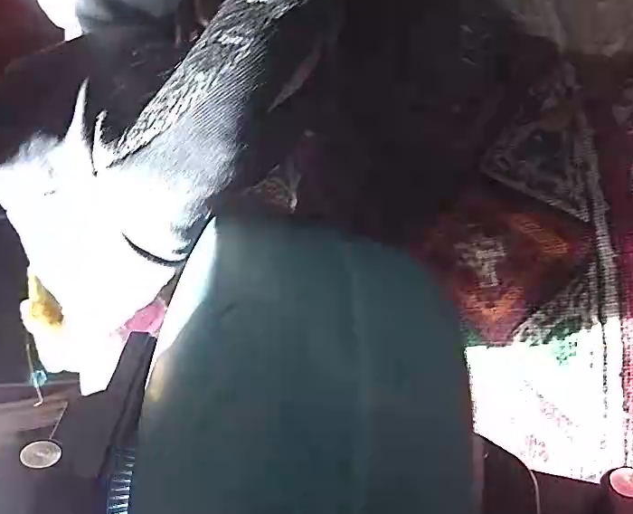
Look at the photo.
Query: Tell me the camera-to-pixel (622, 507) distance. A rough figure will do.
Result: Around 3 in.
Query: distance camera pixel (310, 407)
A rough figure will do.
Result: Around 3 in.
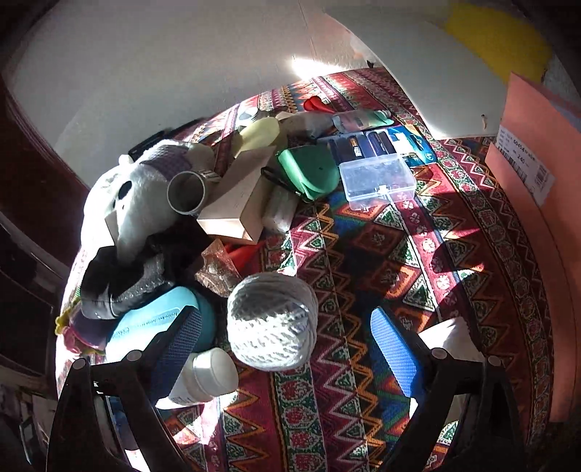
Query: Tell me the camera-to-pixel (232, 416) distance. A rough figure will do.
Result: Around 5 in.
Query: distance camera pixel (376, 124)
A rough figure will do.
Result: Around 10 in.
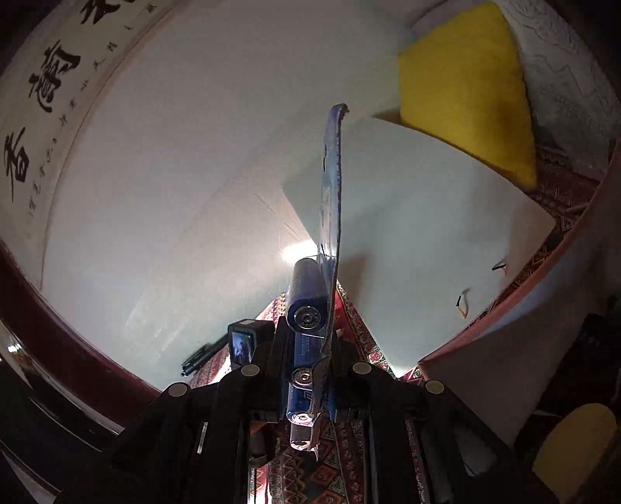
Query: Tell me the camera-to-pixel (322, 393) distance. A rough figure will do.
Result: Around 3 in.
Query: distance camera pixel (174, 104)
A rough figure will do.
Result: Around 18 in.
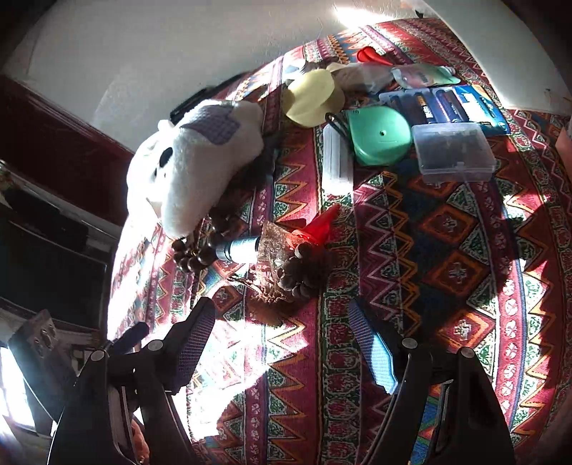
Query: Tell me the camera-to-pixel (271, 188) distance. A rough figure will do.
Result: Around 9 in.
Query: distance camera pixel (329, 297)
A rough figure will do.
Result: Around 6 in.
